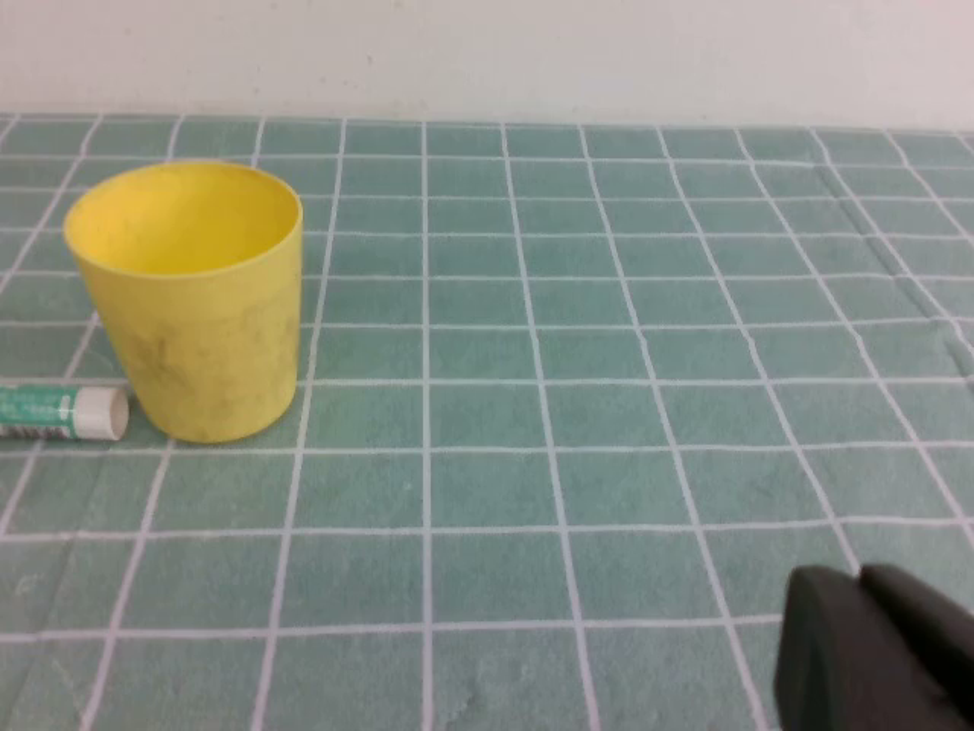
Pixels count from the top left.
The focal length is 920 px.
Is a yellow cup in the frame? Yes or no?
Yes.
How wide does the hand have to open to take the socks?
I'd need a view that shows the socks, and this one doesn't.
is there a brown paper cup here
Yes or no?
No.
